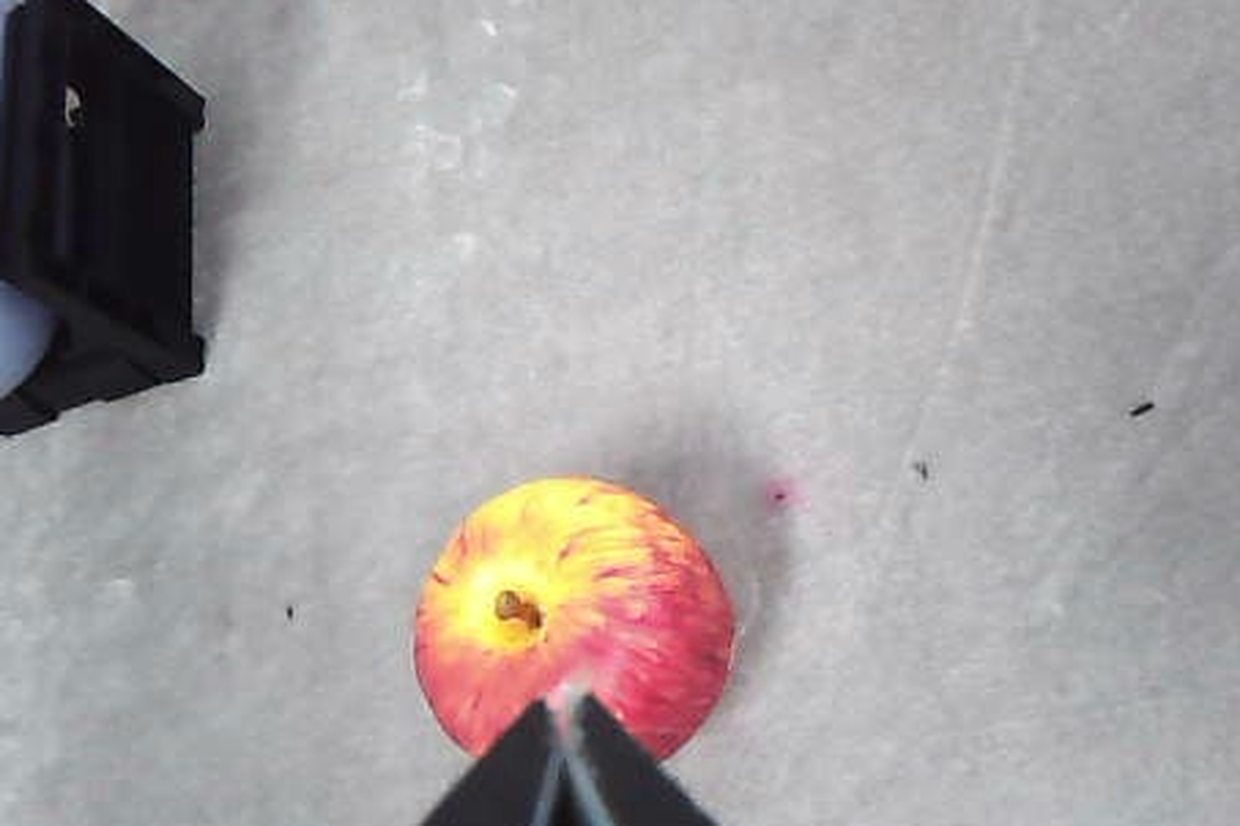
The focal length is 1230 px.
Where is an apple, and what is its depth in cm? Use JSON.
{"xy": [567, 589], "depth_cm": 27.9}
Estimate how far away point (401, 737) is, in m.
0.361
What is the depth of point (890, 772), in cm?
30.1
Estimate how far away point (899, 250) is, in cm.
34.1
